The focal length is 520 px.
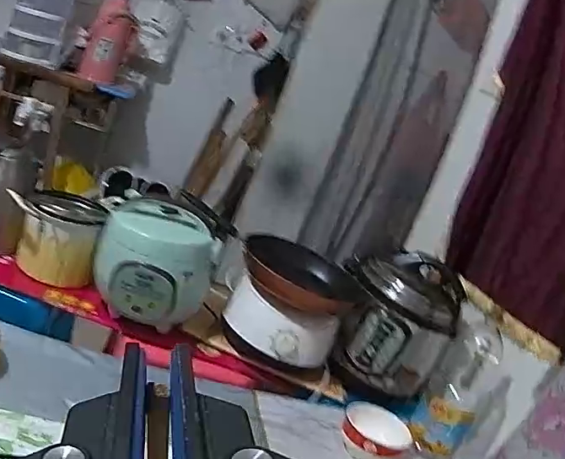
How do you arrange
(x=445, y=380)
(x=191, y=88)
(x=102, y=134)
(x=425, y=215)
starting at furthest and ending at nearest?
(x=191, y=88), (x=102, y=134), (x=425, y=215), (x=445, y=380)

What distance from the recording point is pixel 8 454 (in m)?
0.462

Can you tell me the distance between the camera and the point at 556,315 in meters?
0.780

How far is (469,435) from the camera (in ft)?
3.208

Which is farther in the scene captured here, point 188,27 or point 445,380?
point 188,27

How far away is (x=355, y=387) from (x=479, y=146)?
68.3 centimetres

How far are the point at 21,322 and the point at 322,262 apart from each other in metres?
0.608

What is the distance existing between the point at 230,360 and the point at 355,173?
1609 mm

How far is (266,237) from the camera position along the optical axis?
3.485ft

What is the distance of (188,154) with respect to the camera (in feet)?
8.005

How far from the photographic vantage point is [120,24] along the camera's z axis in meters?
1.833

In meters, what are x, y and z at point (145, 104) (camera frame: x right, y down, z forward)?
(-0.625, -0.589, 2.316)

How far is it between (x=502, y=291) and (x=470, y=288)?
0.345ft

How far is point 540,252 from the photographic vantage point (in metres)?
0.944

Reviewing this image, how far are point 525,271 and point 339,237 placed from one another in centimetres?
151.2

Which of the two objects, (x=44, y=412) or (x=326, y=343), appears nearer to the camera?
(x=44, y=412)

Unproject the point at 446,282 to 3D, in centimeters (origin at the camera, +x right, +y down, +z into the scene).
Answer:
(35.8, 11.0, 108.1)

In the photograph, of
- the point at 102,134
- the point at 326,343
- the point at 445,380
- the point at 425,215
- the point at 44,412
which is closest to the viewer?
the point at 44,412

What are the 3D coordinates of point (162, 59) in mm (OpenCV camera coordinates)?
(-506, -751, 2157)

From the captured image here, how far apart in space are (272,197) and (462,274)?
133.5cm

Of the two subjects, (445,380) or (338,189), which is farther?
(338,189)

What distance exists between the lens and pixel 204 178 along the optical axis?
2.411 metres

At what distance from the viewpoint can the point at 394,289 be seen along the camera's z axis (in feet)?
3.353
